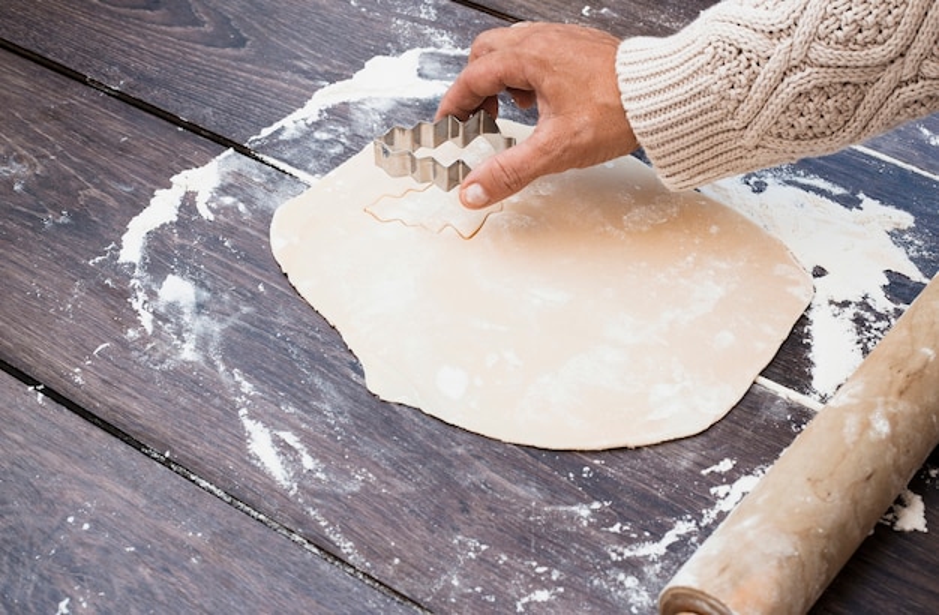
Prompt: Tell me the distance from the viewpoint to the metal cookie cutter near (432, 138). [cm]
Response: ~102.4cm.

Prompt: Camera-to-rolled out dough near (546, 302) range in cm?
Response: ~96.0cm.

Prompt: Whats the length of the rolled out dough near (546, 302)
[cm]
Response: ~30.8cm.

